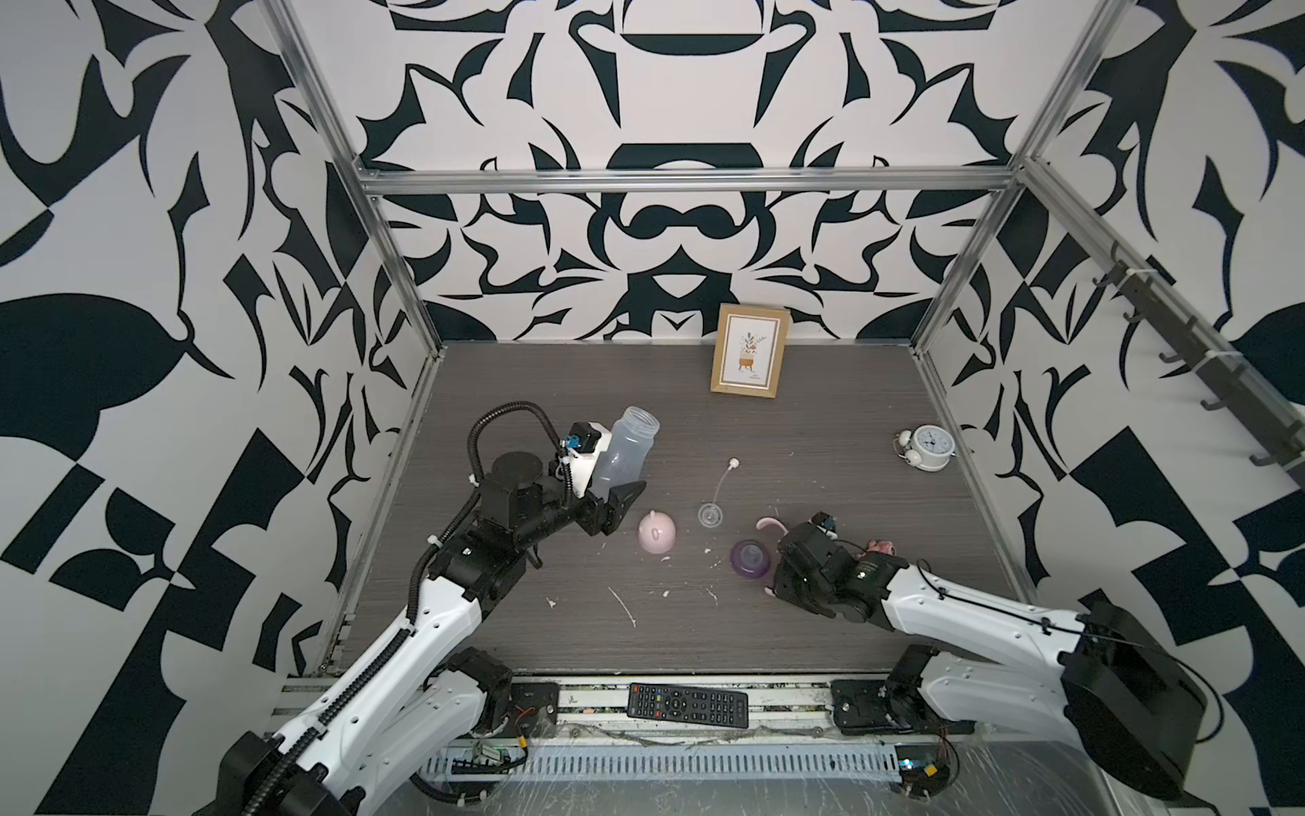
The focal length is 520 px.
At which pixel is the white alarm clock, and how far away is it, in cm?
(930, 447), 100.1 cm
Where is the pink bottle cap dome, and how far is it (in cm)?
(656, 532), 88.2 cm
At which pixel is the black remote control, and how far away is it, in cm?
(705, 706), 74.5 cm
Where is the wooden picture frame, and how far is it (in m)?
(751, 341), 1.091 m
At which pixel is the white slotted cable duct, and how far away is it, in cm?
(859, 761), 71.8 cm
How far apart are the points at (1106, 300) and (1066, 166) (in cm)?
25.8
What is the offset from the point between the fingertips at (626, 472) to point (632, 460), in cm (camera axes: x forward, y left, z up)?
-4.8, -1.1, 2.3
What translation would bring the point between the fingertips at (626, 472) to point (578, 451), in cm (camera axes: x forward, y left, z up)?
-11.9, 5.2, 4.2
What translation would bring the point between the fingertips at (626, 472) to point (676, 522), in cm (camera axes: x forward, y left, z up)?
17.7, -8.1, -11.6
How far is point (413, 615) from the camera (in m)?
0.50
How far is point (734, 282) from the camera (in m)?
1.16
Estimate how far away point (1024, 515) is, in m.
0.94
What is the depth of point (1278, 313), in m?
0.56
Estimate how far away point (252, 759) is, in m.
0.40
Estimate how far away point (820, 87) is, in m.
0.84
